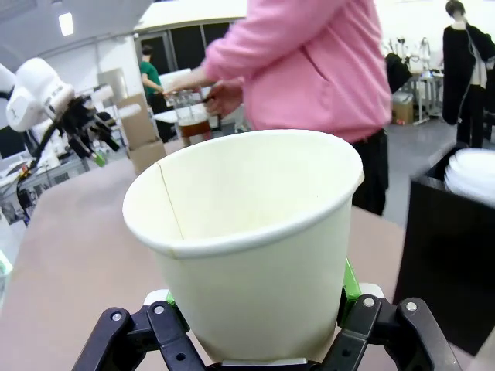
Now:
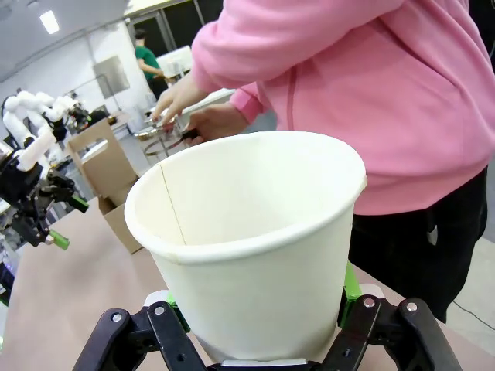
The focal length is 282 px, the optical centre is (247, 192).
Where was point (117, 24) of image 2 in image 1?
[125, 37]
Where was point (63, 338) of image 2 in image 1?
[85, 227]
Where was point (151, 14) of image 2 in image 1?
[159, 33]
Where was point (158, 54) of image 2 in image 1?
[161, 73]
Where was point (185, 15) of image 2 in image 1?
[189, 39]
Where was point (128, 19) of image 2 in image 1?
[136, 35]
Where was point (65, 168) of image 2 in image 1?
[67, 158]
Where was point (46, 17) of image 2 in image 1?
[64, 18]
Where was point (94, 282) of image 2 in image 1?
[114, 199]
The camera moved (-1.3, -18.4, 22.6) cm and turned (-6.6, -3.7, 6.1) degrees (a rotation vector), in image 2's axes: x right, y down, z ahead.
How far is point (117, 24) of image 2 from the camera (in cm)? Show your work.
Same point in image 1: (125, 37)
Lens distortion: too large to triangulate
Depth by eye ≈ 460.2 cm
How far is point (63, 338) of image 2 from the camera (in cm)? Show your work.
Same point in image 1: (85, 227)
Lens distortion: too large to triangulate
Depth by eye ≈ 33.2 cm
